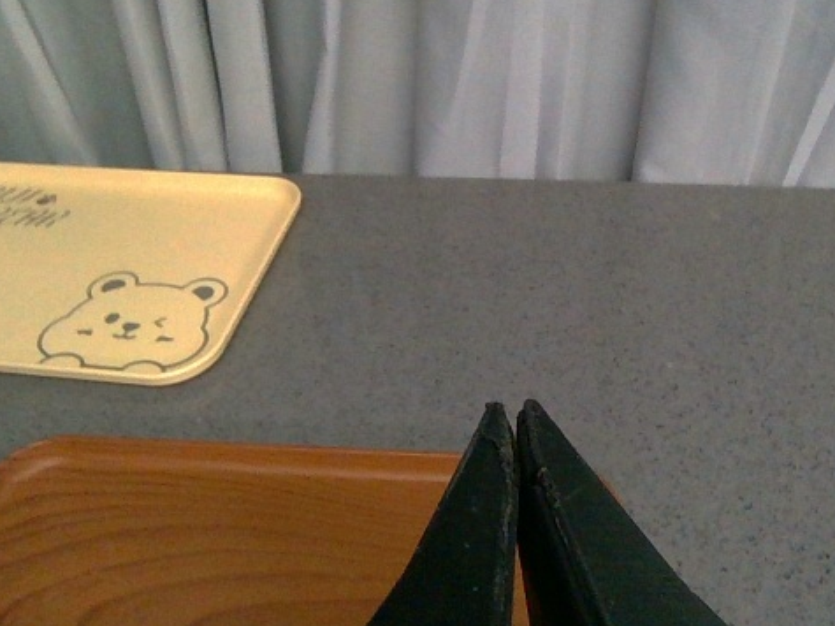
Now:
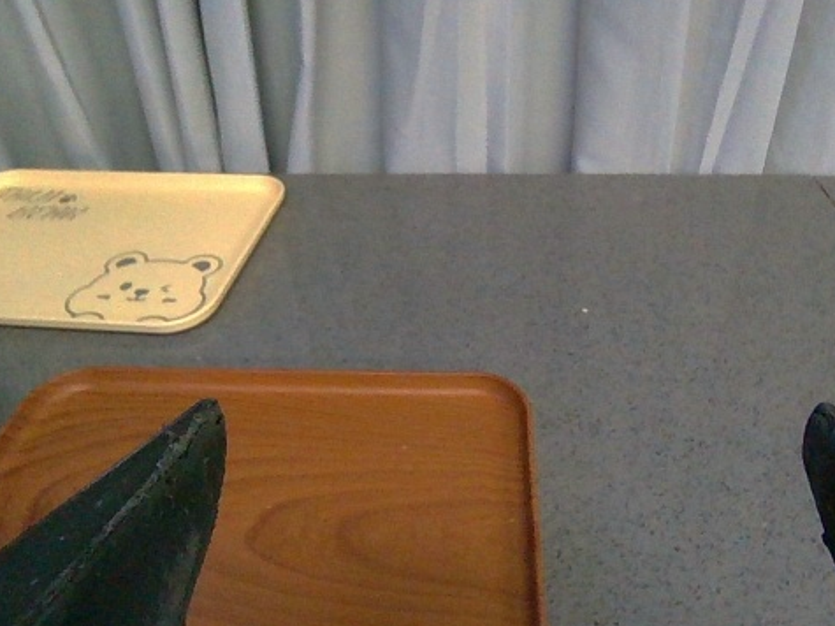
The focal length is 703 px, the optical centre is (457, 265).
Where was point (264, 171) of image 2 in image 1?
[276, 171]
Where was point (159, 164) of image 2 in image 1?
[154, 159]
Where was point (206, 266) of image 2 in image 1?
[209, 293]
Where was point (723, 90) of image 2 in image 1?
[824, 92]
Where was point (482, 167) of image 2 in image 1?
[530, 172]
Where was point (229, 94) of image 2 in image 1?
[237, 81]
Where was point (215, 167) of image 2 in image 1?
[219, 165]
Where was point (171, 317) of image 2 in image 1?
[167, 363]
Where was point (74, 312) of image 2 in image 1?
[48, 352]
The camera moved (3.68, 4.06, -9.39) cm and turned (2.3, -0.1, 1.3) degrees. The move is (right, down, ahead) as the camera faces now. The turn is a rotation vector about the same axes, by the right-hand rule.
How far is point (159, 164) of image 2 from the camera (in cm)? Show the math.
In image 1: (154, 159)
Lens distortion: small
With the camera's turn undone = (154, 159) rotated by (-2.3, 0.1, -1.3) degrees = (155, 195)
Shift in y = 195 - 164 = 31 px
Pixels from centre = 195 - 265 = -70 px
Depth = (focal length * move down - pixels from centre * move ahead) / shift = (703 * 4.06 - (-70) * (-9.39)) / 31 = (2854.18 - 657.3) / 31 = 2196.88 / 31 = 70.9 cm
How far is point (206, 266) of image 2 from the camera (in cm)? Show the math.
In image 1: (209, 293)
Lens distortion: small
With the camera's turn undone = (209, 293) rotated by (-2.3, 0.1, -1.3) degrees = (211, 327)
Shift in y = 327 - 266 = 61 px
Pixels from centre = 327 - 265 = 62 px
Depth = (focal length * move down - pixels from centre * move ahead) / shift = (703 * 4.06 - 62 * (-9.39)) / 61 = (2854.18 - (-582.18)) / 61 = 3436.36 / 61 = 56.3 cm
